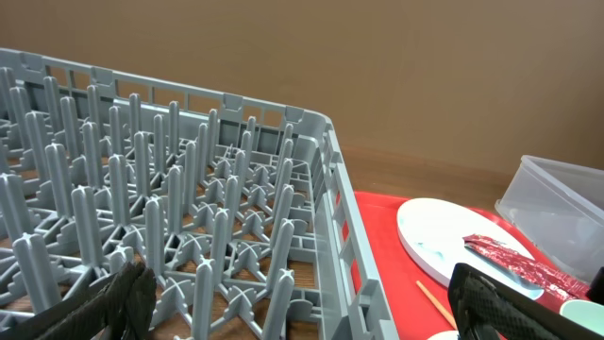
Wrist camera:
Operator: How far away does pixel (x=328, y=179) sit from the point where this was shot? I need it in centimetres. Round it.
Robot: 36
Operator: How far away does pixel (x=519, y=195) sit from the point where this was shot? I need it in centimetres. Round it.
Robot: 51
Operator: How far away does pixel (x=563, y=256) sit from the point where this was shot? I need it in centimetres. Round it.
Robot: 43
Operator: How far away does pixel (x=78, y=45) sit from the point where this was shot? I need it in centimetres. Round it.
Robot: 52
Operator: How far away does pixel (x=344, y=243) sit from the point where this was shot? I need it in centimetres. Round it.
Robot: 26
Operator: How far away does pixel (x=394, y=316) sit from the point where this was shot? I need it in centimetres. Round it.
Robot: 30
